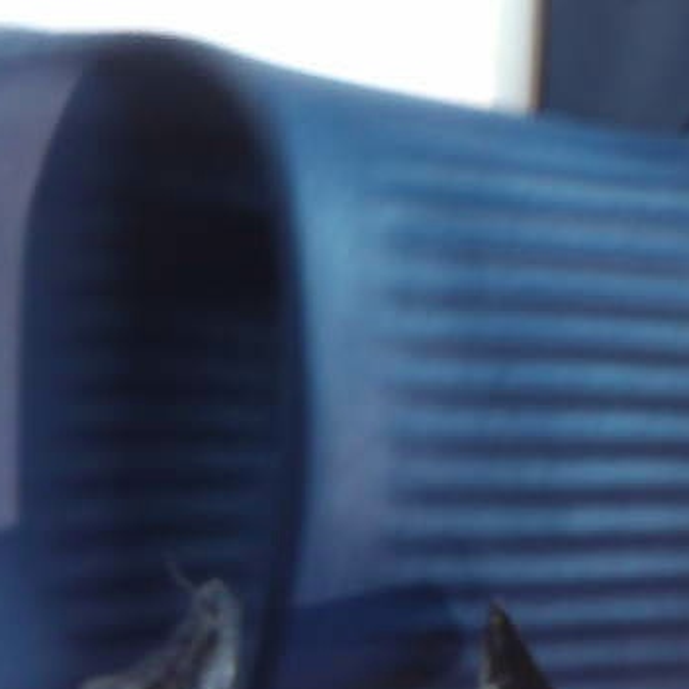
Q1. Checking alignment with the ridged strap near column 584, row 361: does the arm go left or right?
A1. right

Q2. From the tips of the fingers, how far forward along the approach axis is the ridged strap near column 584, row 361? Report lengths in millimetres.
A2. 28

